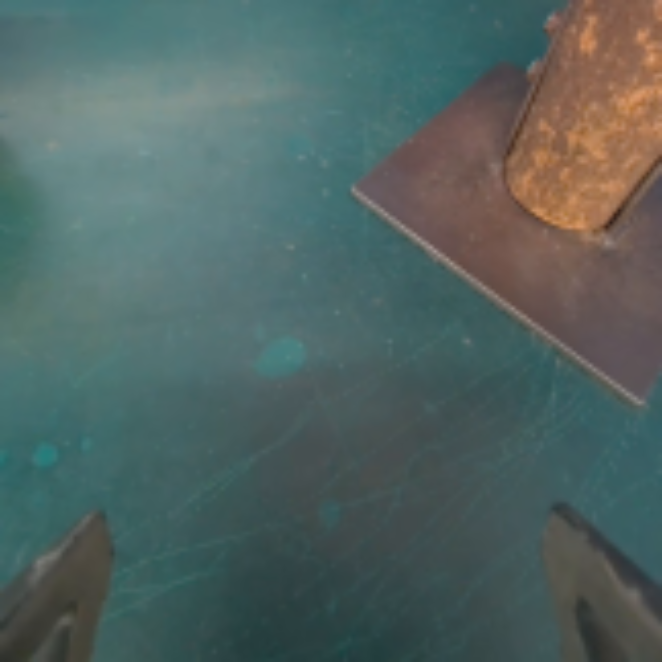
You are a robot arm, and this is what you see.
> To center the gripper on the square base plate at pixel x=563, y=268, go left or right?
right
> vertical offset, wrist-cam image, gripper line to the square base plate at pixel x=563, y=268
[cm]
up by 0.2 centimeters
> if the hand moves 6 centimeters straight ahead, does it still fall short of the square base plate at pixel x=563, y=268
yes
